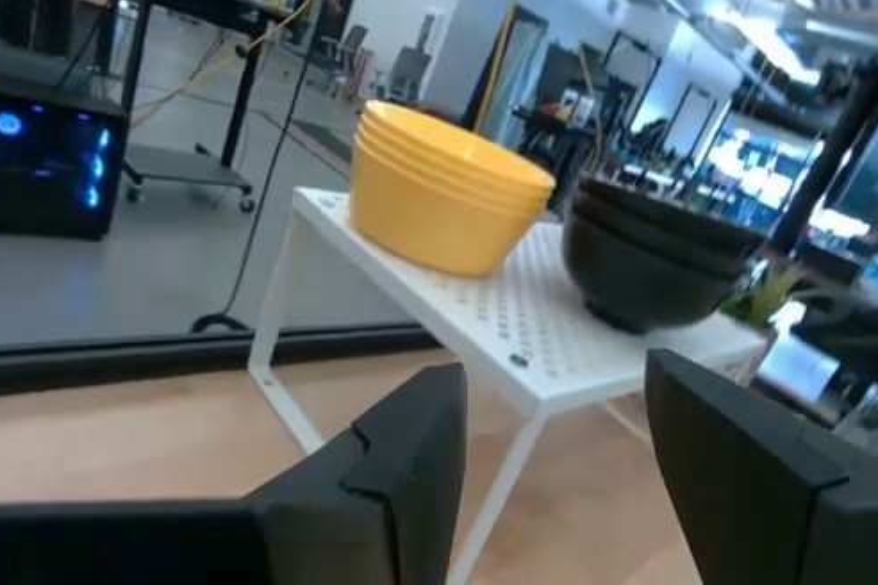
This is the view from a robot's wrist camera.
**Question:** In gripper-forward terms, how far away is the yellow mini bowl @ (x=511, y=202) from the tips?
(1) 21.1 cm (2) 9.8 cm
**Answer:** 1

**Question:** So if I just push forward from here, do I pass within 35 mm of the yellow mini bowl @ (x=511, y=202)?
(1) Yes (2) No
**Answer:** 1

